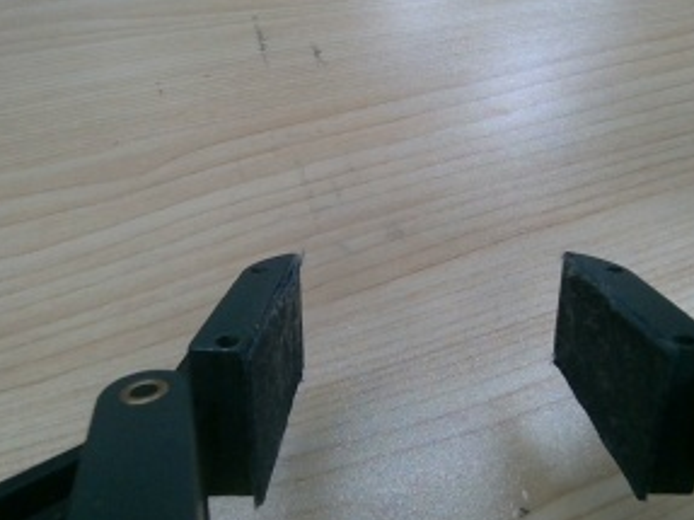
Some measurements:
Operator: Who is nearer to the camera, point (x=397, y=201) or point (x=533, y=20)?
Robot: Pretty sure it's point (x=397, y=201).
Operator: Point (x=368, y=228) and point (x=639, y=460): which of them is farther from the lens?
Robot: It would be point (x=368, y=228).
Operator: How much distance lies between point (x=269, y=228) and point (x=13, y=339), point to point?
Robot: ~7.5cm
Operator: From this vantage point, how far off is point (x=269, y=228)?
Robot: It's roughly 16.4cm from the lens.
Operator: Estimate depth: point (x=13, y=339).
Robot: Depth: 14.6cm.
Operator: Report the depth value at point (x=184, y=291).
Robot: Close to 15.2cm.
